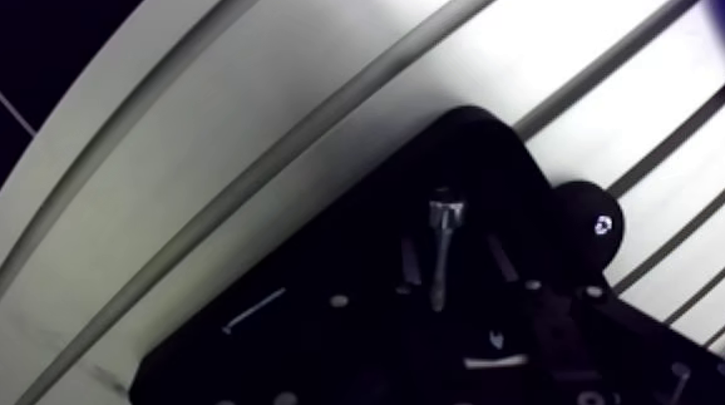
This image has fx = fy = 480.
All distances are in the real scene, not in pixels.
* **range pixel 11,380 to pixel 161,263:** 14 centimeters
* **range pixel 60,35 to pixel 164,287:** 11 centimeters
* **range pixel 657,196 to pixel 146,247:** 22 centimeters
